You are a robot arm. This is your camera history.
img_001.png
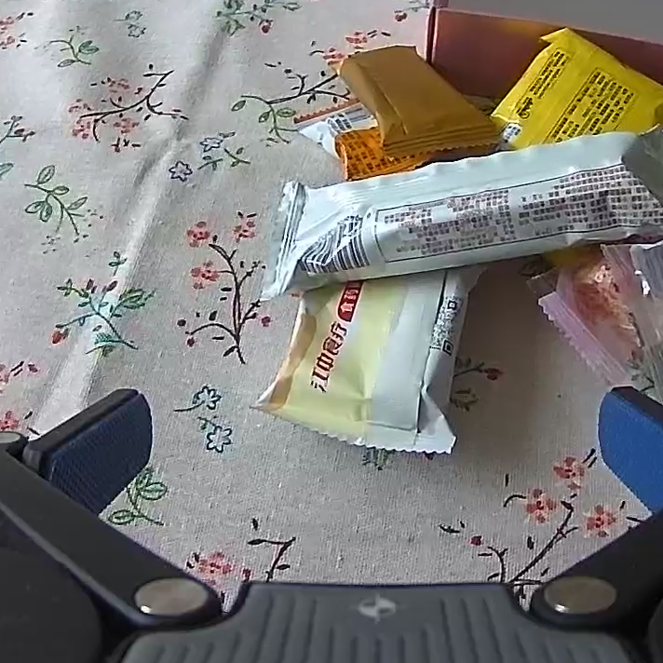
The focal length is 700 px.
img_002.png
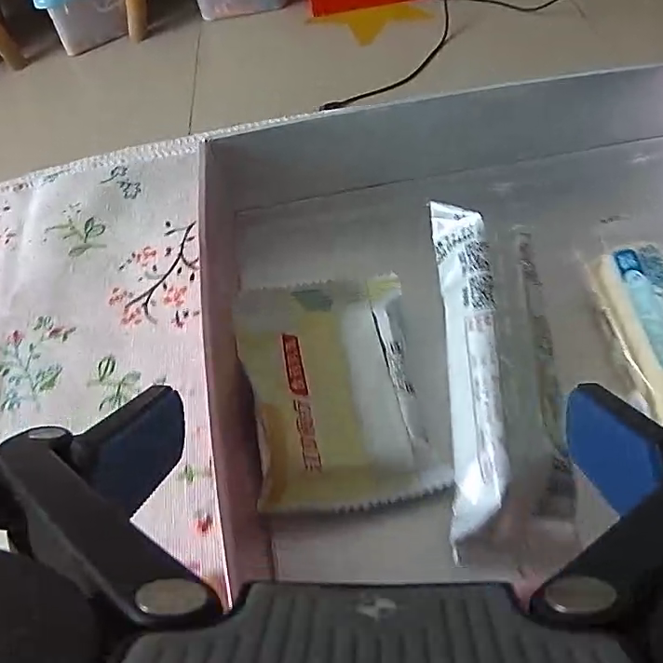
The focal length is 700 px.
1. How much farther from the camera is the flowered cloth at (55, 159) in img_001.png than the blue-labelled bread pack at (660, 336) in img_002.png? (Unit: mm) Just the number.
53
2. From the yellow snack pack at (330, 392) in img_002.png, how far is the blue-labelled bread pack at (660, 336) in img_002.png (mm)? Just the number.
114
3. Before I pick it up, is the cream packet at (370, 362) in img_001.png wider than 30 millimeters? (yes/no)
Yes.
